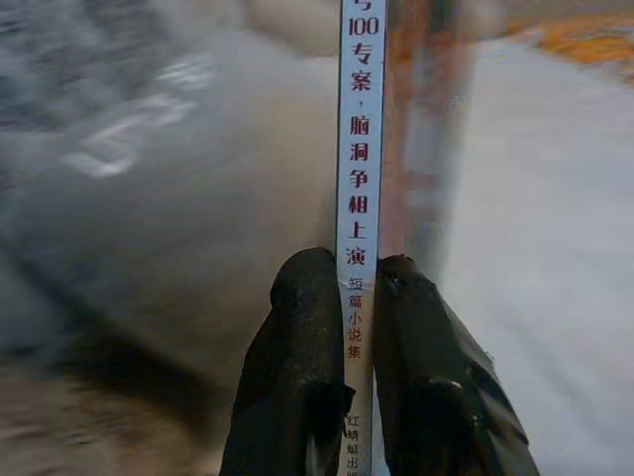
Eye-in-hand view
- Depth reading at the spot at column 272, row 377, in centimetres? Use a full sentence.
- From the look of it, the spot at column 272, row 377 is 6.1 cm from the camera.
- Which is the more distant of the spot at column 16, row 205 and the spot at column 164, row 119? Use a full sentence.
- Of the two, the spot at column 16, row 205 and the spot at column 164, row 119, the farther is the spot at column 164, row 119.
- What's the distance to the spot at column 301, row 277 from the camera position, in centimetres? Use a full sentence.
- The range from the camera to the spot at column 301, row 277 is 8.1 cm.
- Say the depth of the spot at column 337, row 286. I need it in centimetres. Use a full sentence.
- The estimated depth of the spot at column 337, row 286 from the camera is 8.2 cm.
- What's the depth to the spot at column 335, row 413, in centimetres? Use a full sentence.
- From the lens, the spot at column 335, row 413 is about 6.1 cm away.
